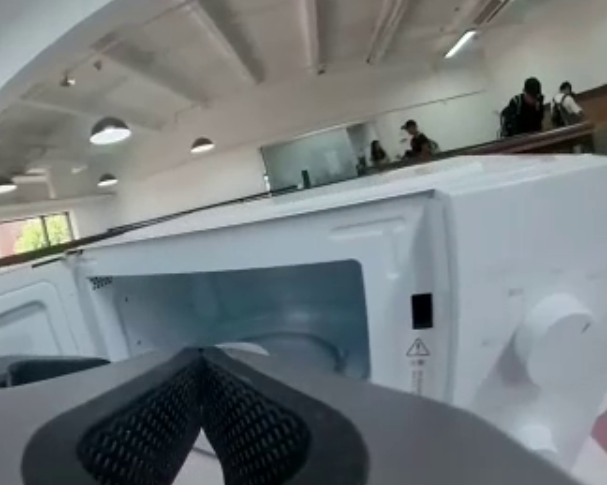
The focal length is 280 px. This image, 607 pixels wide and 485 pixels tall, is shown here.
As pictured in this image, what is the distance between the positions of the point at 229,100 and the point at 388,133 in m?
3.441

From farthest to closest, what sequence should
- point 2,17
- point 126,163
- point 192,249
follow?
point 126,163 → point 2,17 → point 192,249

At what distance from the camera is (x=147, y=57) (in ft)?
11.271

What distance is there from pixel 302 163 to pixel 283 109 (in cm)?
122.2

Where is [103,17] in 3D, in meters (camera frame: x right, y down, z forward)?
(-0.957, -1.187, 0.939)

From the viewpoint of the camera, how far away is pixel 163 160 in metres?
5.416

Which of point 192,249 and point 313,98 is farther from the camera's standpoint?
point 313,98

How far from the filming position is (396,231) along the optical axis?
16.4 centimetres

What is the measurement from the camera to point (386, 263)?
0.171m

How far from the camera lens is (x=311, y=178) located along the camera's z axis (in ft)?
19.721

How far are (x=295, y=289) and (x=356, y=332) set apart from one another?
117mm

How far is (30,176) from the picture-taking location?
361.6 cm

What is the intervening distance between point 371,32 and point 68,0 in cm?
542.9

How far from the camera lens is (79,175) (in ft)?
14.757

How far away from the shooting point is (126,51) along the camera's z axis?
9.890 feet

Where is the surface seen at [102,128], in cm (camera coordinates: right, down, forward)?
(-227.8, -132.7, 253.6)

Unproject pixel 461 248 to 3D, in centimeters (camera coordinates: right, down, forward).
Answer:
(7.4, 0.4, 13.5)

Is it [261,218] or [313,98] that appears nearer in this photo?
[261,218]

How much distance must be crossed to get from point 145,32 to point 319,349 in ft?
14.538

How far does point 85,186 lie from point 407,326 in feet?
20.975

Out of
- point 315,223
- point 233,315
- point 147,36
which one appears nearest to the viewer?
point 315,223

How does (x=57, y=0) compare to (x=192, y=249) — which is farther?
(x=57, y=0)

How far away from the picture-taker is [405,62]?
216.06 inches
